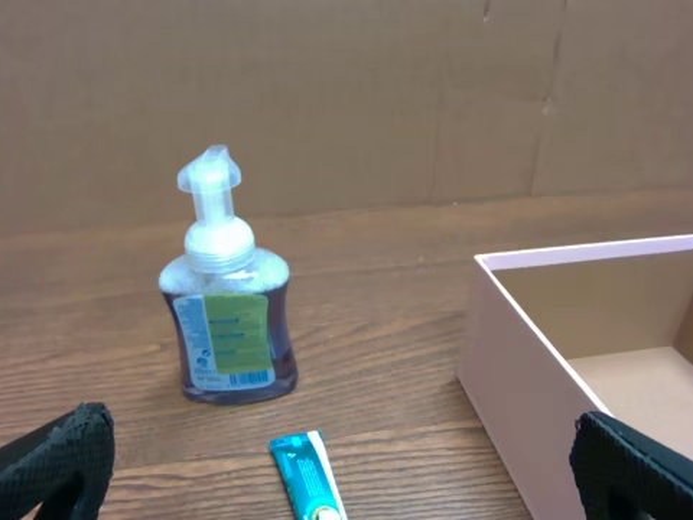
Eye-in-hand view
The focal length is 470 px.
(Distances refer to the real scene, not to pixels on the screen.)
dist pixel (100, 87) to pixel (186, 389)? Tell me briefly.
Just about 14.6 in.

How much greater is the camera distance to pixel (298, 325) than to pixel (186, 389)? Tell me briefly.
The gap is 3.2 in.

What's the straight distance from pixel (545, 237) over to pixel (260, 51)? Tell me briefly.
Roughly 15.4 in in a straight line.

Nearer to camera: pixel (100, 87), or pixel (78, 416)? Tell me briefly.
Pixel (78, 416) is nearer the lens.

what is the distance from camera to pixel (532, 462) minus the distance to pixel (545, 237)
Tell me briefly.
Just about -12.1 in.

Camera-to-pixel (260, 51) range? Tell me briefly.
Somewhere near 20.5 in.

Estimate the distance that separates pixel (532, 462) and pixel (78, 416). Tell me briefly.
It's about 9.3 in.

